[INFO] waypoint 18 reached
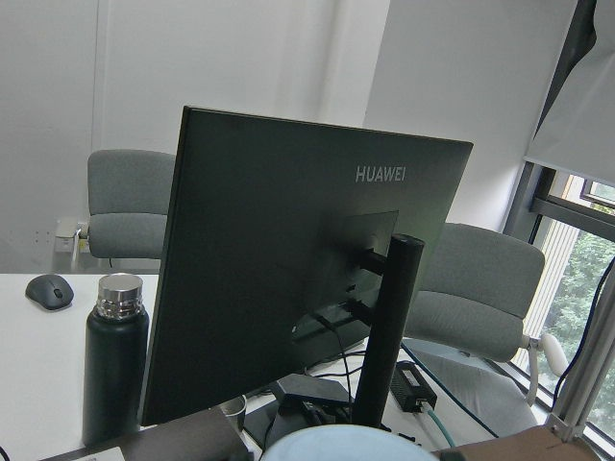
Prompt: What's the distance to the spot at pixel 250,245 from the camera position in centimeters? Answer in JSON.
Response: {"estimate_cm": 43}

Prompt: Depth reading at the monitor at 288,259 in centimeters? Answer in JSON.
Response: {"estimate_cm": 47}

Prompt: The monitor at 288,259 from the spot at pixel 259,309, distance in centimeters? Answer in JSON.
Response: {"estimate_cm": 6}

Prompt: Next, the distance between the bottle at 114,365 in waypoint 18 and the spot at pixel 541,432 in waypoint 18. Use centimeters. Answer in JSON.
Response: {"estimate_cm": 54}

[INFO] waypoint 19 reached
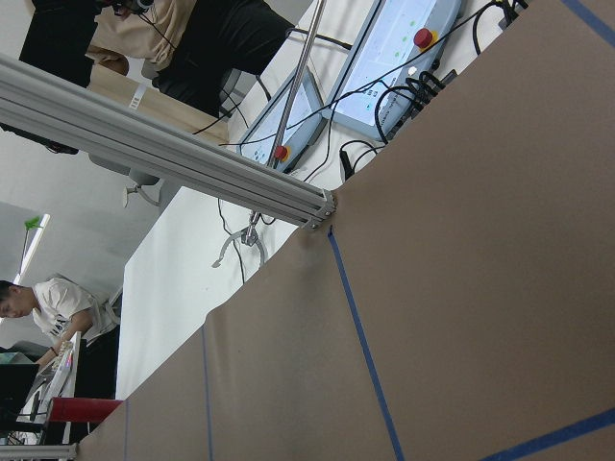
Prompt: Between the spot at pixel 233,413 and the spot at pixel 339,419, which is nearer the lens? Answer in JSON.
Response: {"estimate": "spot at pixel 339,419"}

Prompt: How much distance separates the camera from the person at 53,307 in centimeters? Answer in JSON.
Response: {"estimate_cm": 246}

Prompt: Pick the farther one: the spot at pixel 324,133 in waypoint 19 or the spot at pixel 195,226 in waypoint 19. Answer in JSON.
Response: {"estimate": "spot at pixel 195,226 in waypoint 19"}

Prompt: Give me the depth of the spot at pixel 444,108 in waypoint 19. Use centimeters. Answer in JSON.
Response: {"estimate_cm": 56}

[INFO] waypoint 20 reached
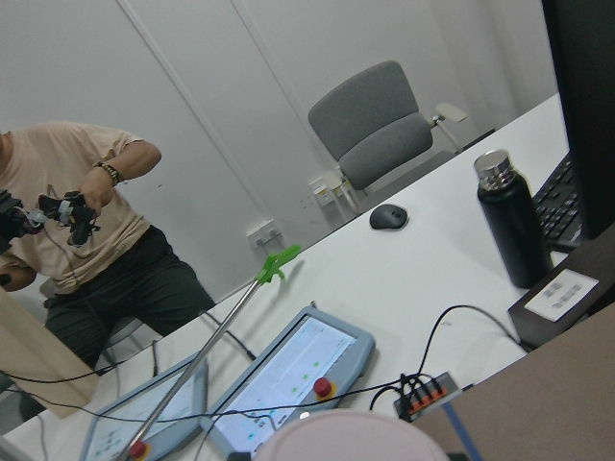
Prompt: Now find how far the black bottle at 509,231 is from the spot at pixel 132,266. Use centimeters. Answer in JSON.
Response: {"estimate_cm": 120}

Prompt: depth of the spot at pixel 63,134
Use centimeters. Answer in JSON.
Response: {"estimate_cm": 131}

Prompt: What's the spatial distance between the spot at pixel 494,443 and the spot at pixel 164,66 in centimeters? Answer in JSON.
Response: {"estimate_cm": 203}

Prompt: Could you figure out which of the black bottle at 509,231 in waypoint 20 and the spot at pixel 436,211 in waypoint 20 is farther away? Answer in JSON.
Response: {"estimate": "spot at pixel 436,211 in waypoint 20"}

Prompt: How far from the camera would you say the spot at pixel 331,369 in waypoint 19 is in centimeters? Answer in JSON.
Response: {"estimate_cm": 59}

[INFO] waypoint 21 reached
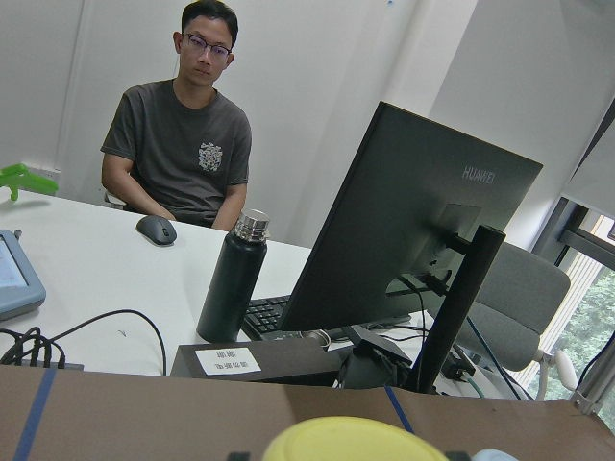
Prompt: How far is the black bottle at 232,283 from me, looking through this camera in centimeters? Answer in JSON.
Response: {"estimate_cm": 69}

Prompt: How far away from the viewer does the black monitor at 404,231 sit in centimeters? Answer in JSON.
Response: {"estimate_cm": 62}

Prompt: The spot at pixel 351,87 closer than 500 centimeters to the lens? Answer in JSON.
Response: {"estimate": true}

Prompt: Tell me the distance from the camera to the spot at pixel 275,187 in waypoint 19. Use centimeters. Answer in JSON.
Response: {"estimate_cm": 61}

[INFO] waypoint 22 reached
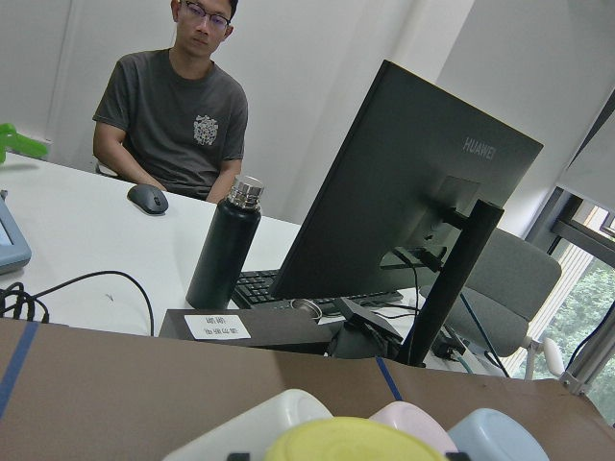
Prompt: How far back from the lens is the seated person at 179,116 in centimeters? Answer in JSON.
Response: {"estimate_cm": 148}

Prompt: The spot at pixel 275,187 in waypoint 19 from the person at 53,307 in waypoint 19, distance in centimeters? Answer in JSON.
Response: {"estimate_cm": 235}

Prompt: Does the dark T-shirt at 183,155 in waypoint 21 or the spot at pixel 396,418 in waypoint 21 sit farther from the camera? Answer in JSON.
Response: {"estimate": "dark T-shirt at 183,155 in waypoint 21"}

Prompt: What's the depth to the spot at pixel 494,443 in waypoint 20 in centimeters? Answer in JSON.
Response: {"estimate_cm": 44}

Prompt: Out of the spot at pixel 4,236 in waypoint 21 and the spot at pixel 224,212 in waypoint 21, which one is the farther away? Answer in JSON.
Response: {"estimate": "spot at pixel 224,212 in waypoint 21"}

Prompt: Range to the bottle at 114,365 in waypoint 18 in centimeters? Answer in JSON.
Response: {"estimate_cm": 52}

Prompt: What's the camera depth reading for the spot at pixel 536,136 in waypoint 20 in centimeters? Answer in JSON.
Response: {"estimate_cm": 103}

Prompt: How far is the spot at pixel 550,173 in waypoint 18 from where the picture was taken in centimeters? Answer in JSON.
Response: {"estimate_cm": 215}

